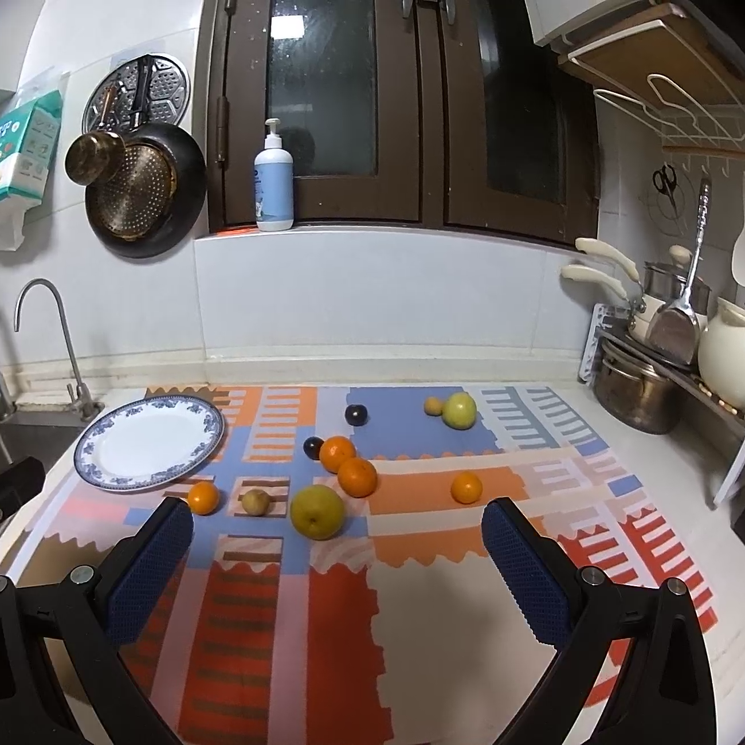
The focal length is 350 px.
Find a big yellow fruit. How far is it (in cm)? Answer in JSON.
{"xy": [317, 510], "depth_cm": 29.0}
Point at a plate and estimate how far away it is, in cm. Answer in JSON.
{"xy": [145, 443], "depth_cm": 42.7}
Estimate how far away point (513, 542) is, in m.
0.085
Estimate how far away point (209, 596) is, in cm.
24.3
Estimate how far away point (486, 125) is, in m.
0.455
